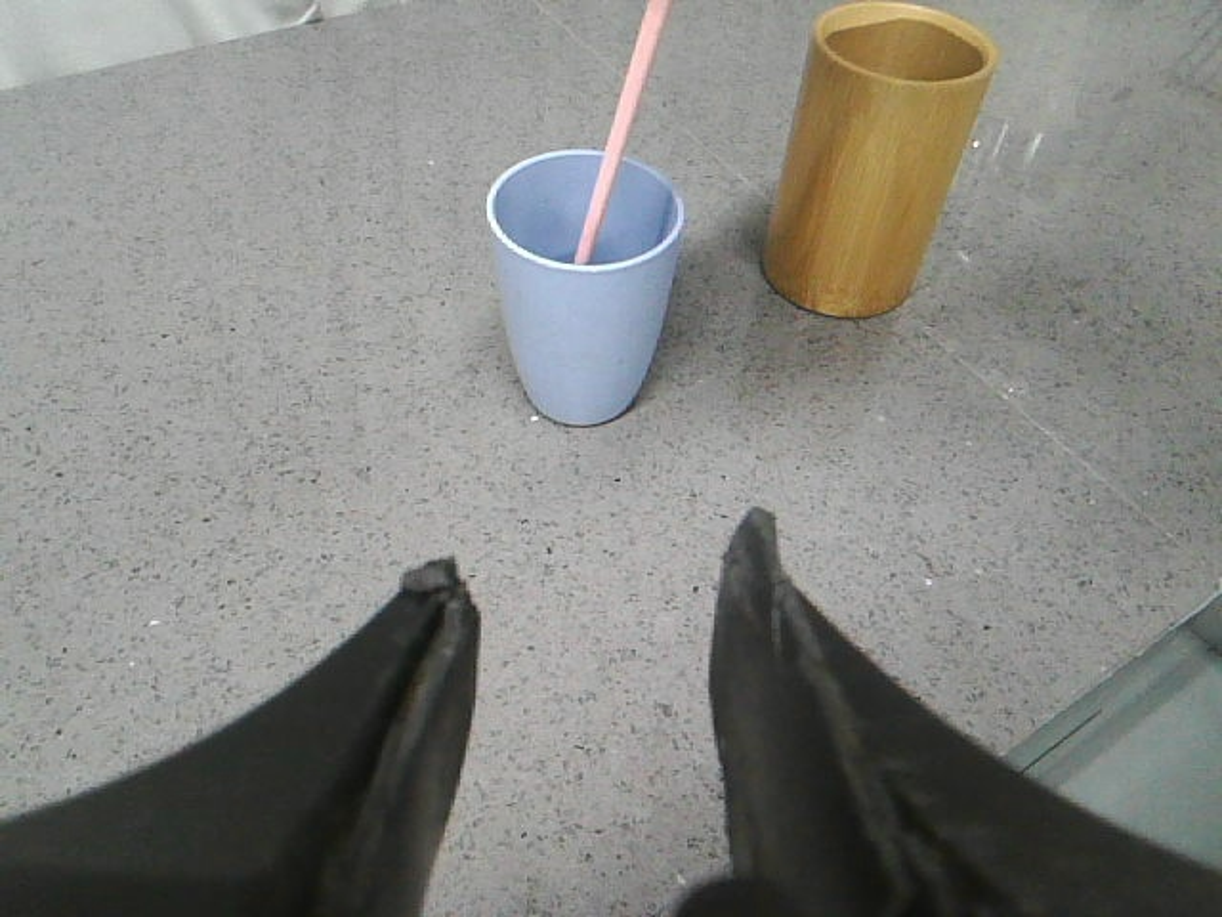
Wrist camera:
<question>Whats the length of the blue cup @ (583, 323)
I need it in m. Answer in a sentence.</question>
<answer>In the real world, the longest dimension of the blue cup @ (583, 323) is about 0.120 m.</answer>
